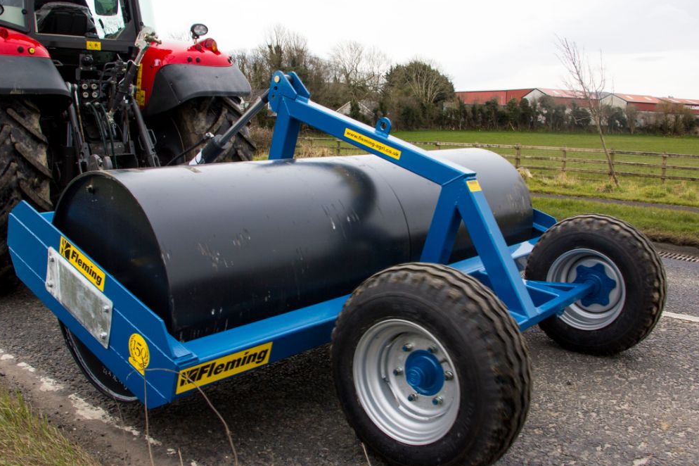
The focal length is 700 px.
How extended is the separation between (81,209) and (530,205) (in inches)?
115

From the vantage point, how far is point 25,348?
3975 millimetres

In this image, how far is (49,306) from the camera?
3.22 metres

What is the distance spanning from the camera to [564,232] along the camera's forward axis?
3.95 metres

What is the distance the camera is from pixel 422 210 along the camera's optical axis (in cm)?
384

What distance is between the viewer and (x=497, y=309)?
2.49 m

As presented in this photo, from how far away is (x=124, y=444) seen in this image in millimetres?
2912

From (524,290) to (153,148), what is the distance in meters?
3.37

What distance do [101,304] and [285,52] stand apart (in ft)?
114

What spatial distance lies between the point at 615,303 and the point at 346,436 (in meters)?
1.76

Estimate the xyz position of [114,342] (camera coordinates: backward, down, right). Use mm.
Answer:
(-2799, 439, -942)

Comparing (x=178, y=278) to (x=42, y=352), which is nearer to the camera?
(x=178, y=278)

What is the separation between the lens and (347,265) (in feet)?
11.1

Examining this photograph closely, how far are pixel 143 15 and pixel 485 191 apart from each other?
11.6 feet

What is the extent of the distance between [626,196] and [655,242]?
4548mm

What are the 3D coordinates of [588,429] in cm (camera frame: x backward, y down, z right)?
(-309, 87, 106)

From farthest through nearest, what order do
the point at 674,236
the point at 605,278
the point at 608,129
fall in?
the point at 608,129 → the point at 674,236 → the point at 605,278

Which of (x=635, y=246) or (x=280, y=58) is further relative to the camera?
(x=280, y=58)

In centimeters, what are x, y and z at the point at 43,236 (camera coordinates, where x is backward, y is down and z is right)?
(-316, 2, -139)

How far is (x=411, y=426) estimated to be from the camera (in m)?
2.69

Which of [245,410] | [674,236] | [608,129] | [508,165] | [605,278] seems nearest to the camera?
[245,410]

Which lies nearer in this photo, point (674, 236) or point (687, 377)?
point (687, 377)

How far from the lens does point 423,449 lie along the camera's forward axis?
2568 mm
